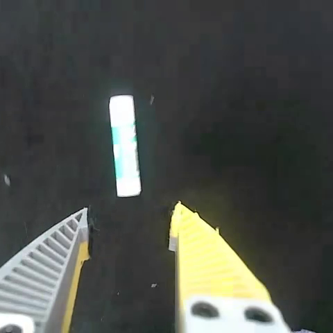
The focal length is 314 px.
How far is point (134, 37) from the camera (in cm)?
26.3
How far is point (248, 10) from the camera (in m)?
0.269
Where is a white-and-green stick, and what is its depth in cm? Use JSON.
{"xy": [124, 146], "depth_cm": 26.3}
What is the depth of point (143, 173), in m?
0.268
